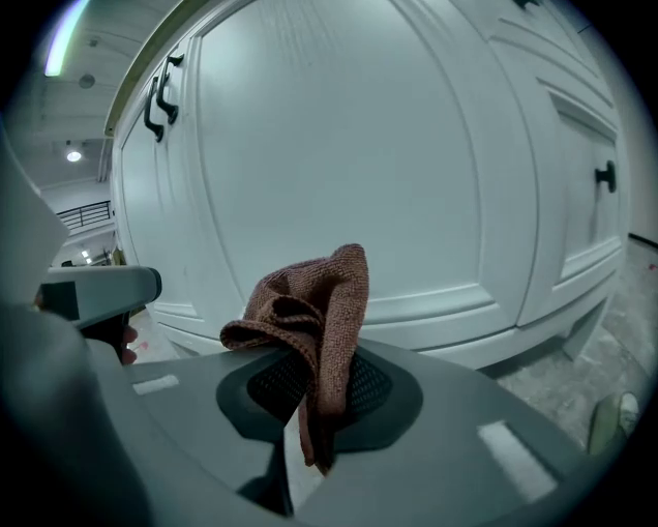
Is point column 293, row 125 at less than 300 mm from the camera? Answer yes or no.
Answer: Yes
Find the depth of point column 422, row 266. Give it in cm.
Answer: 21.1 cm
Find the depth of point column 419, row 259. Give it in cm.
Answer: 21.0 cm
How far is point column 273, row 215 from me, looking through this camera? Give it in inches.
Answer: 9.2 in
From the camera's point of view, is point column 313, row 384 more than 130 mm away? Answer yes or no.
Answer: No
